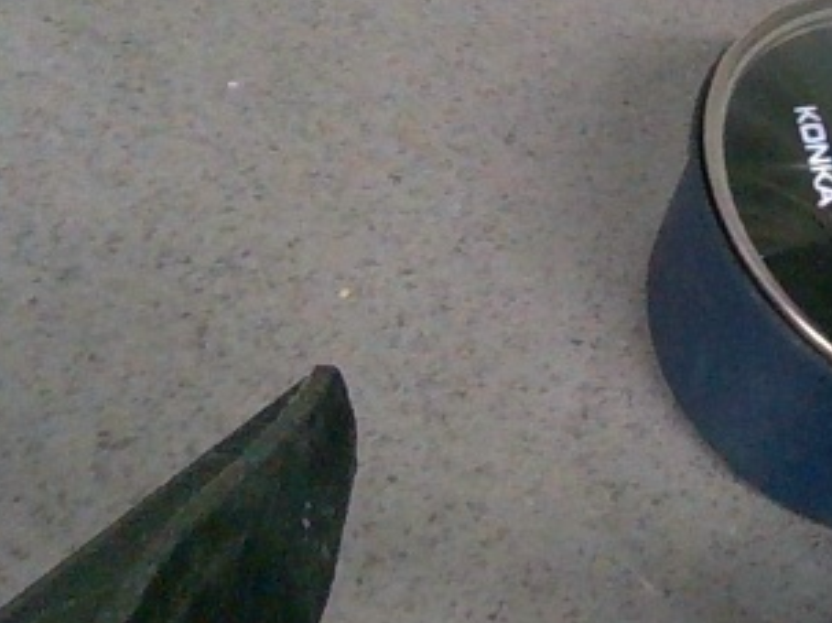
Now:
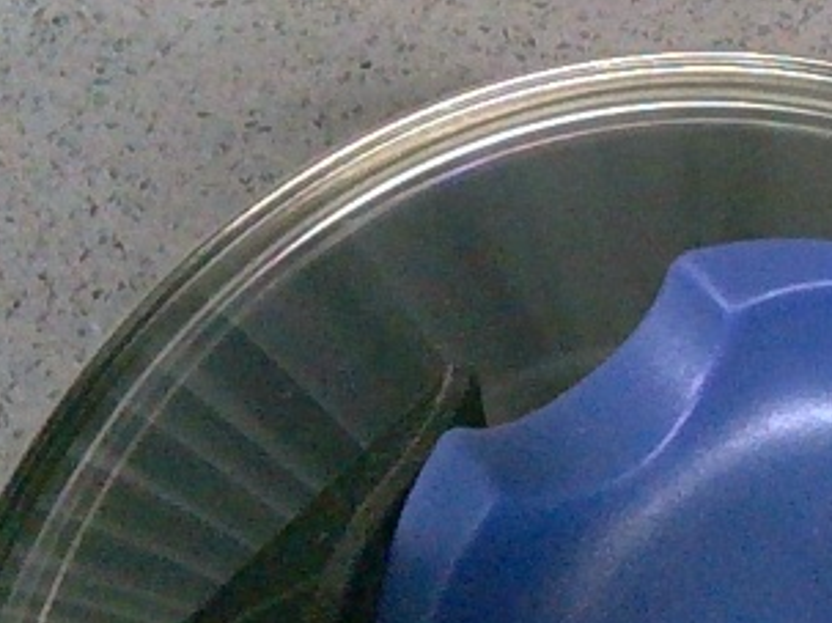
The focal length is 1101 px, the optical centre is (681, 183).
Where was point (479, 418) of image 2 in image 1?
on the gripper
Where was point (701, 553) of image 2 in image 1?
out of view
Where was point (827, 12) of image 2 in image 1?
out of view
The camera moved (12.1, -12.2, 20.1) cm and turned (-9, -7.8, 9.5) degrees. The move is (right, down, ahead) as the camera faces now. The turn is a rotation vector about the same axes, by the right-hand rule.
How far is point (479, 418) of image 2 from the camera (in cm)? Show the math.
Same point in image 1: it moves with the camera, so can't triangulate
Depth by eye: about 9.8 cm
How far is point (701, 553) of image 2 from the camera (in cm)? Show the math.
Same point in image 1: out of view, so can't triangulate
Depth by eye: about 8.0 cm
